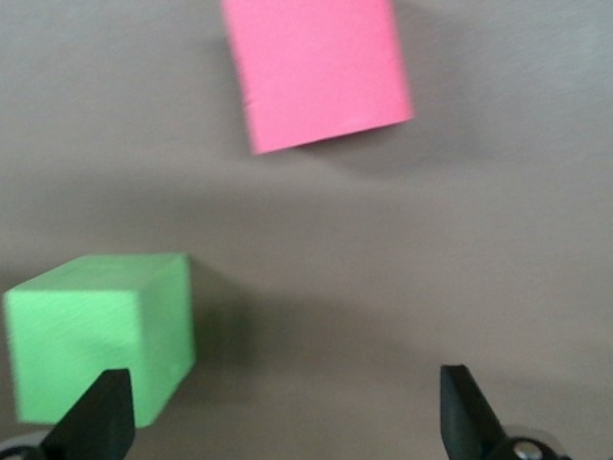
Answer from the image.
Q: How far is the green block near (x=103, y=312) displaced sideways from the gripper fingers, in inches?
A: Roughly 3.0 in left.
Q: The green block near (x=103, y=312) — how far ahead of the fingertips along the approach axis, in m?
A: Roughly 0.047 m.
